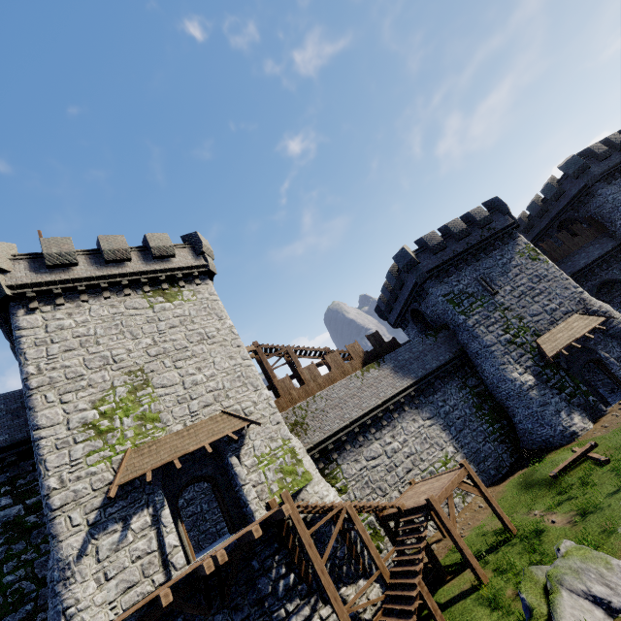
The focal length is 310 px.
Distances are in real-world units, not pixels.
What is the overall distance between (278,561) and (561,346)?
72.1 ft

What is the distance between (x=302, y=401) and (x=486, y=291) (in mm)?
16685

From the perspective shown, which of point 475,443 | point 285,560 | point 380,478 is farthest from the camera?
point 475,443

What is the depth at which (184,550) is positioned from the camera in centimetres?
1234

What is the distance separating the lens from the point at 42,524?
1279 centimetres

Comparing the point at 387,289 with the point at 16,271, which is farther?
the point at 387,289

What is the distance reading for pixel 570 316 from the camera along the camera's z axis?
2325 cm

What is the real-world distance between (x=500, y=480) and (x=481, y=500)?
223 centimetres

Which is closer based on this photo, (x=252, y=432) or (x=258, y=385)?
(x=252, y=432)

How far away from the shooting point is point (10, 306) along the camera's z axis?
1477cm

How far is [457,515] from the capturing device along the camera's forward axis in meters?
18.2

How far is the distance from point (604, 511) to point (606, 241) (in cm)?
2820

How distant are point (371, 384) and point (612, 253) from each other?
27.1 meters

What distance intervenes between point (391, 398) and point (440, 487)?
7244mm

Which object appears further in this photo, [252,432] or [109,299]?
[109,299]

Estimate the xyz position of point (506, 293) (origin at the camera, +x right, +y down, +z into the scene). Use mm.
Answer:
(15356, -1327, 24266)

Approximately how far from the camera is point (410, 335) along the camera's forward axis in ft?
106

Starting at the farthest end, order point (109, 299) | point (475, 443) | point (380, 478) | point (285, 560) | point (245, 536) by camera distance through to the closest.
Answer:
point (475, 443) > point (380, 478) > point (109, 299) > point (285, 560) > point (245, 536)

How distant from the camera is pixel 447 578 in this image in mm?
13055

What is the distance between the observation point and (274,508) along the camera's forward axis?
13.1 m

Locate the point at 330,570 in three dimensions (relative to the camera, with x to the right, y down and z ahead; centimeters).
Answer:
(83, 1089, 1303)

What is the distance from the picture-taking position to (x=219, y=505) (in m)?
14.2

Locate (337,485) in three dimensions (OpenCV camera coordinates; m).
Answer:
(1.54, 10.11, 17.92)
